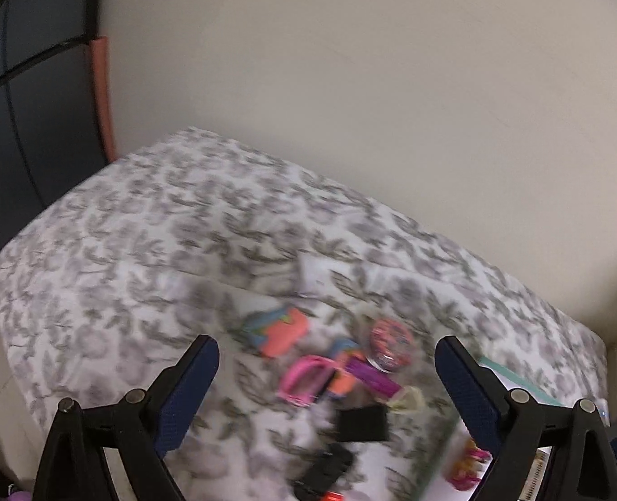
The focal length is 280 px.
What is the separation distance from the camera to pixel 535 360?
32.2 cm

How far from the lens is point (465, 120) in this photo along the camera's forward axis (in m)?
0.38

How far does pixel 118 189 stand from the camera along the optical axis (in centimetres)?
48.5

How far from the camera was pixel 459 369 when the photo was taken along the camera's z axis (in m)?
0.08

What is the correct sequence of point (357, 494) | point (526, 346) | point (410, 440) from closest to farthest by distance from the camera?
point (357, 494)
point (410, 440)
point (526, 346)

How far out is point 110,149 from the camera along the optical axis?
3.935 ft

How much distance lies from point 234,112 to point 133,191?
33.1 centimetres

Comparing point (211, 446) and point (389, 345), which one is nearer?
point (211, 446)

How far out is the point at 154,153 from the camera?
1.937ft

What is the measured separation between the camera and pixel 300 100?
53.5 cm

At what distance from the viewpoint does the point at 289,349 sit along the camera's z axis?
31.7 centimetres

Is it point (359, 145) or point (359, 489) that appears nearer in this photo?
point (359, 489)

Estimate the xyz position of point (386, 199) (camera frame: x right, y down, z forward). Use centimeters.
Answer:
(16.0, -10.6, 55.2)

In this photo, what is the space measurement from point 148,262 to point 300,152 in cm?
40.3

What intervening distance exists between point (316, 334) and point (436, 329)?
174mm

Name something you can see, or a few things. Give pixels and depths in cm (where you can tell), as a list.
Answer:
- purple stick (373, 378): 28.2 cm
- salmon-and-blue toy (276, 330): 31.4 cm
- round pink disc (389, 344): 29.6 cm
- dark cabinet (20, 132)
- pink toy (303, 378): 29.5 cm
- black square (362, 423): 23.5 cm

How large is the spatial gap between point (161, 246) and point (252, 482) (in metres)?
0.36

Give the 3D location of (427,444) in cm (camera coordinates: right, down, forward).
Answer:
(13.7, 22.8, 24.4)
